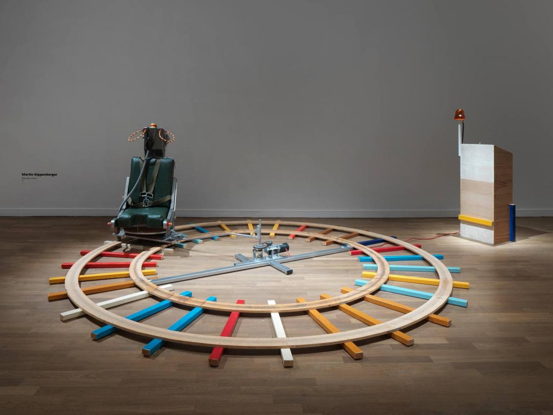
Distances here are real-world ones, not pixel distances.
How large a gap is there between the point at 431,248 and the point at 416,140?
2.40 m

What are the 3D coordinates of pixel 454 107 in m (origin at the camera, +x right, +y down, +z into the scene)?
(2.66, -1.50, 7.12)

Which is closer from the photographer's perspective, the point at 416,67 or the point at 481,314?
the point at 481,314

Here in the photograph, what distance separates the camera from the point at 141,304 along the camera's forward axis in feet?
11.8

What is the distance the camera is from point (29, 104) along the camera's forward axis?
7.09 m

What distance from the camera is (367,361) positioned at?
8.94 ft

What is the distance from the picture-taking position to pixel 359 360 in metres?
2.73

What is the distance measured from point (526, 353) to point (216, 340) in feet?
6.05

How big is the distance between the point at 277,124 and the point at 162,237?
2.71 metres

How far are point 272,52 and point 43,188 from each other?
403cm

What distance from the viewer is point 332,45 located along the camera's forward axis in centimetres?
704

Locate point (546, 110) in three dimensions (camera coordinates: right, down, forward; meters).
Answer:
(4.08, -1.47, 7.18)

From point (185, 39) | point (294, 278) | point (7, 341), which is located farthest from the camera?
point (185, 39)

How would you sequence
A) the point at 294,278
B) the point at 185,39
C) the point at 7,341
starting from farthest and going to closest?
the point at 185,39 > the point at 294,278 > the point at 7,341

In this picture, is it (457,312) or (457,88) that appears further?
(457,88)

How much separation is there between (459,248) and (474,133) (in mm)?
2620

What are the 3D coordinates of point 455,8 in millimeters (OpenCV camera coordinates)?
(2625, -2912, 6965)

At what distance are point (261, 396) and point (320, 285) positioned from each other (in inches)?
68.5

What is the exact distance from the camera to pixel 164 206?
5617mm

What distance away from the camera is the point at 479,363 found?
2703mm

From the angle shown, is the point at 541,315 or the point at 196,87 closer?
the point at 541,315

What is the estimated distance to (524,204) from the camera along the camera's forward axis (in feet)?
24.1

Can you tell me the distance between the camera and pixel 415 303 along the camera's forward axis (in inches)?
143
